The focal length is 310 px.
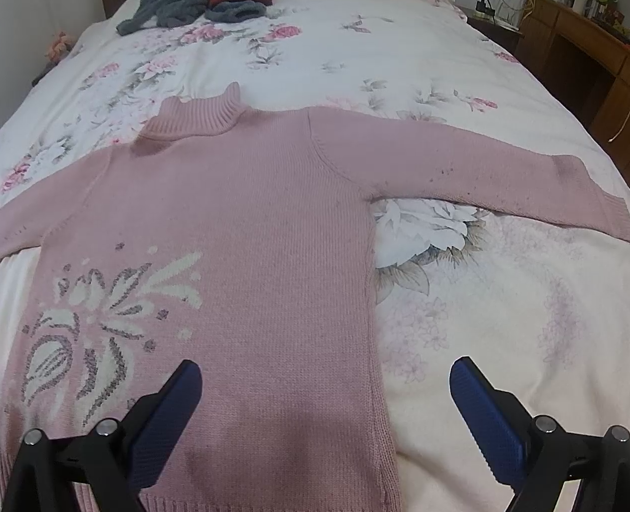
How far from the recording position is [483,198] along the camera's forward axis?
0.30 meters

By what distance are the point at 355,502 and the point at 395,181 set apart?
0.31 meters

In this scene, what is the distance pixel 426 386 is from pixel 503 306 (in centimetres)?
10.6

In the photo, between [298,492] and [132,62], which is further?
[132,62]

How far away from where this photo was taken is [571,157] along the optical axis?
31.3 centimetres

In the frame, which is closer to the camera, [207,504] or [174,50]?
[207,504]

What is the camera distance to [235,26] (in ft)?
2.23

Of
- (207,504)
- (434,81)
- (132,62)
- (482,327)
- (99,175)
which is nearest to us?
(207,504)

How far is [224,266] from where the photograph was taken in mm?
284

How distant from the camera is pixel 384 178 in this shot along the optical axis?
325 millimetres

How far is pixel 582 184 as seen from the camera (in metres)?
0.30

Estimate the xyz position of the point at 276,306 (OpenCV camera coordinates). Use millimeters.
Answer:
(-33, 42, 256)

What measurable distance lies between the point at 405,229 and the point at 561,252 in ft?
0.64

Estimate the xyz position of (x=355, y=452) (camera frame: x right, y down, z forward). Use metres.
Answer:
(0.028, 0.141, 0.187)

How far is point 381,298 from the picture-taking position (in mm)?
253

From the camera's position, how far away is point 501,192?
306 millimetres

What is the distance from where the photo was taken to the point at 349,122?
0.39 metres

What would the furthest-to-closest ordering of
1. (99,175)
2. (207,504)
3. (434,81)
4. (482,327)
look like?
(434,81) > (99,175) > (482,327) > (207,504)

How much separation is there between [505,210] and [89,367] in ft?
1.54

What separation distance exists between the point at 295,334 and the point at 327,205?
13.7 centimetres

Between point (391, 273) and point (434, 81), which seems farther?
point (434, 81)

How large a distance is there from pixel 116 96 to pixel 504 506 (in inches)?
36.03

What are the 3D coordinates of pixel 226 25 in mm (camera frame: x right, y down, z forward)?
(-267, -683, 692)
